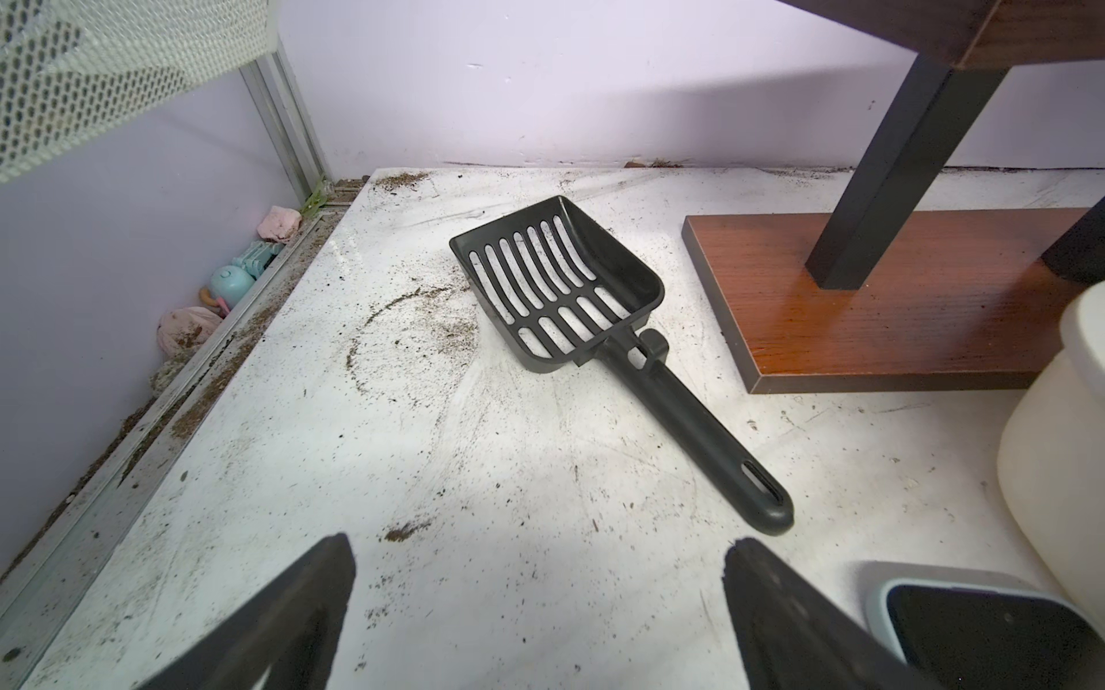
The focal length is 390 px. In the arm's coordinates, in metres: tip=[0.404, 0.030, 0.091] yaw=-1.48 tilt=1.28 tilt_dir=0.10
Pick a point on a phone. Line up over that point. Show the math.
Phone: at (999, 638)
Where the gripper would land: (550, 636)
Offset right in the image ~ 0.160 m
Offset up in the image ~ -0.003 m
Image right, in the arm's axes = (cos(yaw), sin(yaw)) = (cos(-1.48), sin(-1.48)) = (0.091, -0.996)
Image up, in the arm's axes = (-sin(yaw), cos(yaw)) = (0.996, 0.091)
Move = offset right * image right + offset up * image up = 0.160 * (0.091, -0.996) + (-0.003) * (0.996, 0.091) = (0.012, -0.160) m
Target = tip + move = (0.404, 0.030) + (0.012, -0.160) = (0.416, -0.130) m
Distance to move = sqrt(0.012**2 + (-0.160)**2) = 0.160 m
Lined up before moving (within 0.02 m)? 0.160 >= 0.02, so no
